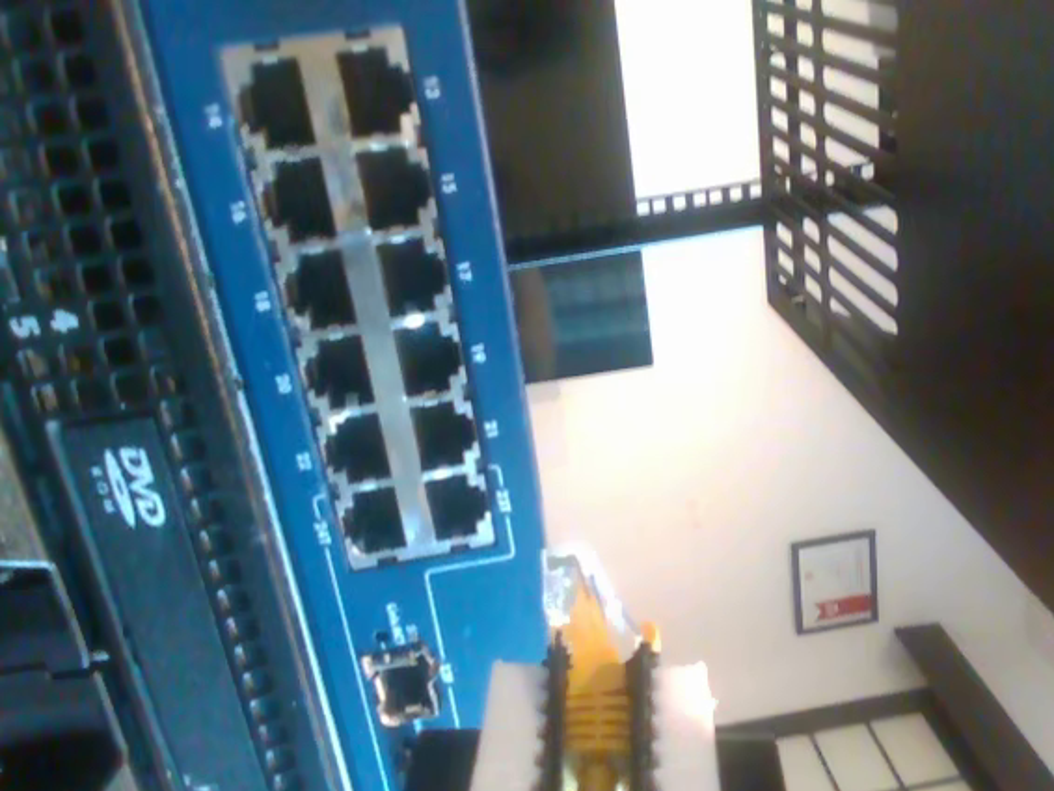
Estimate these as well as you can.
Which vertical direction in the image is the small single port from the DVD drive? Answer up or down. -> Down.
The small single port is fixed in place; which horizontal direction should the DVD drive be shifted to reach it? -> Right.
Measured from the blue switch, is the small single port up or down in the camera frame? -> Down.
